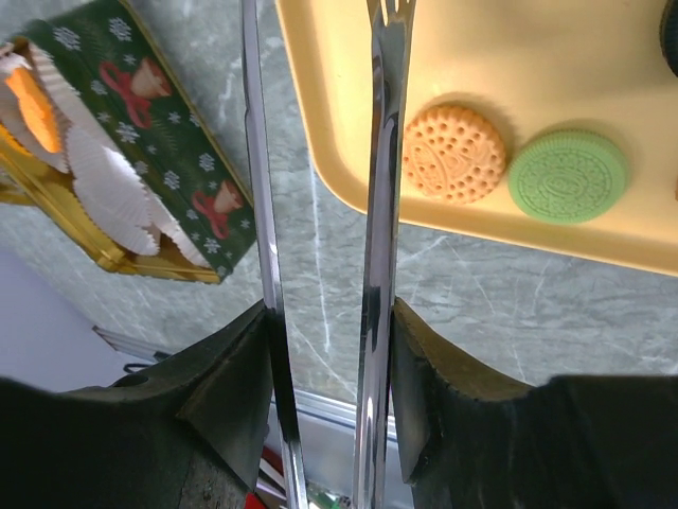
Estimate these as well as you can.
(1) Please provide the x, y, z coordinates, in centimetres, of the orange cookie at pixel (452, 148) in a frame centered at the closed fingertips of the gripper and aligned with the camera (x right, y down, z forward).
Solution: (5.1, -6.3, 3.1)
